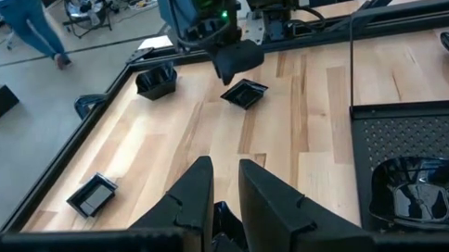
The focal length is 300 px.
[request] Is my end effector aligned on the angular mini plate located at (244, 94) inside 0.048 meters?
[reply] no
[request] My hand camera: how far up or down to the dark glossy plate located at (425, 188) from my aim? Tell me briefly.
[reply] 0.121 meters down in the tool frame.
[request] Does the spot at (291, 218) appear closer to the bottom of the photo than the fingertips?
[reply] Yes.
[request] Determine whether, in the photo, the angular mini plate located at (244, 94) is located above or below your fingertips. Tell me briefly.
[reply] The angular mini plate located at (244, 94) appears above the fingertips in the photo.
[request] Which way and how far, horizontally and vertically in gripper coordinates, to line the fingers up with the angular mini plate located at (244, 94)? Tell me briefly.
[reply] Move 0.066 meters right and 0.085 meters down.
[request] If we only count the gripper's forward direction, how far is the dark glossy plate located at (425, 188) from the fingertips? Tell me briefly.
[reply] 0.174 meters ahead.
